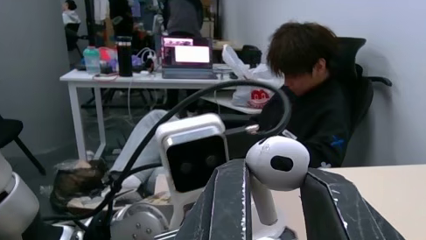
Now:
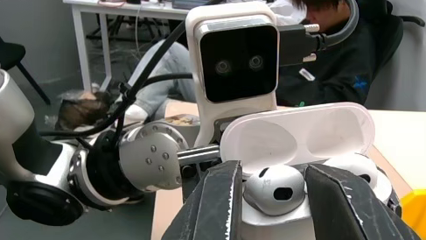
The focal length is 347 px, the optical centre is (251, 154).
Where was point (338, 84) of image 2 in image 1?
[317, 143]
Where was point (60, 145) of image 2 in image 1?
[61, 228]
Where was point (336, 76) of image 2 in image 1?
[315, 136]
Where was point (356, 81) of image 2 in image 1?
[333, 139]
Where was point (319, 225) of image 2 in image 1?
on the gripper
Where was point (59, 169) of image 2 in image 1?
out of view
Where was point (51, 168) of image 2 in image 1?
out of view
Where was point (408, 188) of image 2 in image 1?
out of view
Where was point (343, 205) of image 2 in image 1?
on the gripper
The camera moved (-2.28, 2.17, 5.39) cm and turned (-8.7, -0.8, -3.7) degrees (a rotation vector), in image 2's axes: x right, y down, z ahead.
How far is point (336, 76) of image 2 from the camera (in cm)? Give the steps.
In image 1: (315, 136)
Lens distortion: small
With the camera's turn undone = (315, 136) rotated by (8.7, 0.8, 3.7) degrees = (324, 87)
Disparity in x = 324 - 336 = -12 px
Pixels from centre = 324 - 251 = 73 px
Depth = (focal length * move right - pixels from centre * move ahead) / disparity = (347 * (-2.28) - 73 * 5.39) / (-12) = (-791.16 - 393.47) / (-12) = -1184.63 / (-12) = 98.7 cm
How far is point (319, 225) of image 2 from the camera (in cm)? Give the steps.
In image 1: it moves with the camera, so can't triangulate
Depth ~ 8.4 cm
